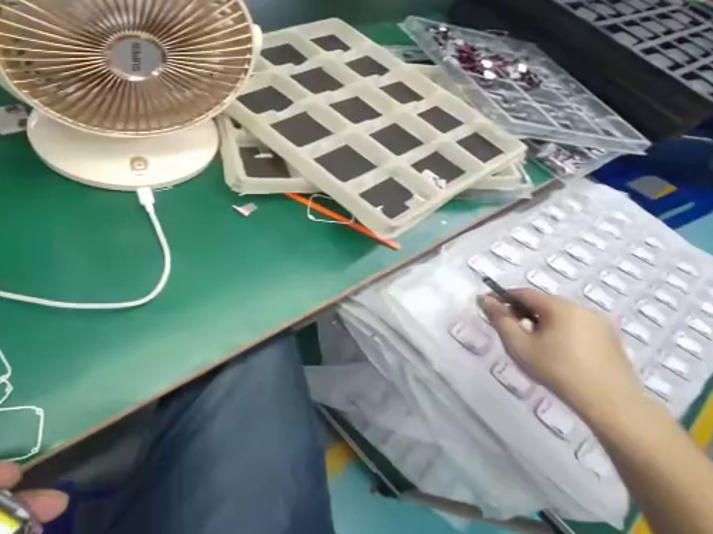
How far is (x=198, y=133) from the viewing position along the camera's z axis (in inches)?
14.67

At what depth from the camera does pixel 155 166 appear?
33.7 centimetres

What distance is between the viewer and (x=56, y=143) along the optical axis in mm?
312

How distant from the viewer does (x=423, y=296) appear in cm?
51.2

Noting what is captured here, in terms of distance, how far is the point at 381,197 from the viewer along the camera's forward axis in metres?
0.395

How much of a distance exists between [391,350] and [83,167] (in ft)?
1.350

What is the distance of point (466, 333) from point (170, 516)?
1.160 ft

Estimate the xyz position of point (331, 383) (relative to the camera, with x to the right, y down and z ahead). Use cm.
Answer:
(-5.8, 31.3, 96.7)

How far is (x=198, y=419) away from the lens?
1.459ft

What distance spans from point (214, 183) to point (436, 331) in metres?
0.300

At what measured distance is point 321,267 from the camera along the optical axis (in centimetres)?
37.5

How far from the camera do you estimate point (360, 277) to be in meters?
0.383

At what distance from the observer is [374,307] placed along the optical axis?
507 millimetres

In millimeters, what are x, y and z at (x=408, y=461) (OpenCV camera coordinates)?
(92, 505, 988)

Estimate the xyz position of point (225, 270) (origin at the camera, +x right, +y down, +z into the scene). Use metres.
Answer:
(-0.101, 0.004, 0.339)
